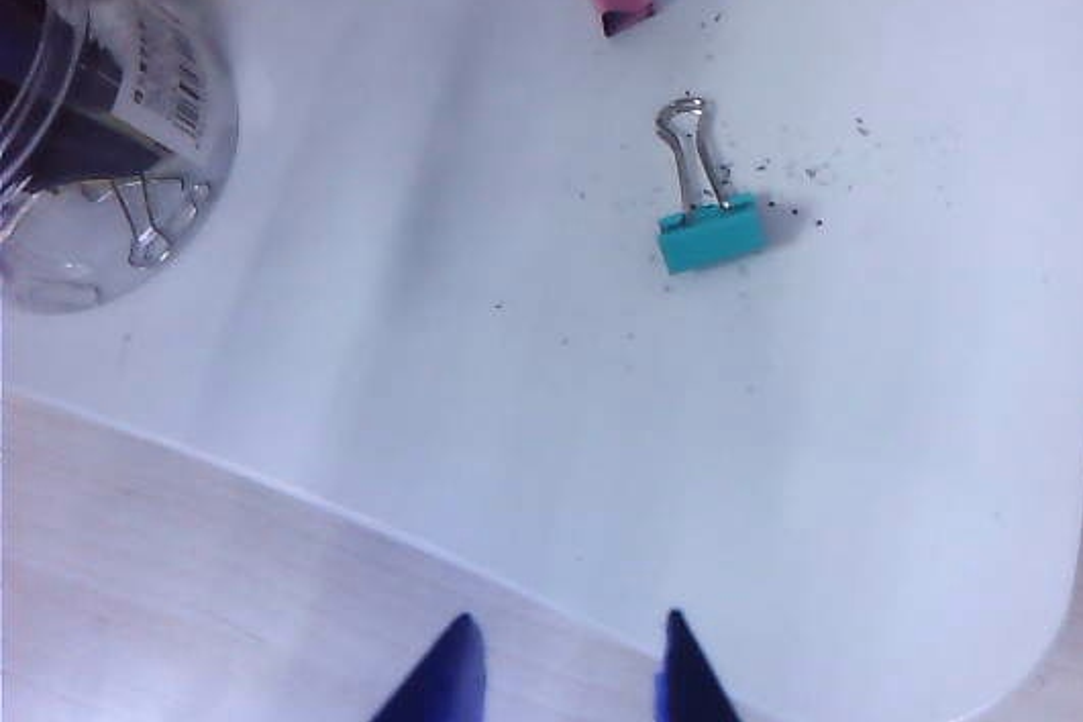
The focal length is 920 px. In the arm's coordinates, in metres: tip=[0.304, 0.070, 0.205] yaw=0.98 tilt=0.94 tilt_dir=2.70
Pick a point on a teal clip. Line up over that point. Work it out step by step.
Teal clip: pixel (718, 231)
Where the gripper would land: (737, 628)
Error right in the image ≈ -0.002 m
Error up in the image ≈ 0.091 m
Image right, in the arm's axes = (cos(yaw), sin(yaw)) = (cos(0.98), sin(0.98)) = (0.557, 0.830)
Image up, in the arm's axes = (-sin(yaw), cos(yaw)) = (-0.830, 0.557)
Move = error right × image right + error up × image up = -0.002 × (0.557, 0.830) + 0.091 × (-0.830, 0.557) = (-0.077, 0.049) m
Goal = tip + move = (0.304, 0.070) + (-0.077, 0.049) = (0.227, 0.119) m
Length of the move = √((-0.077)² + 0.049²) = 0.091 m
Already lined up (within 0.02 m)? 0.091 ≥ 0.02, so no
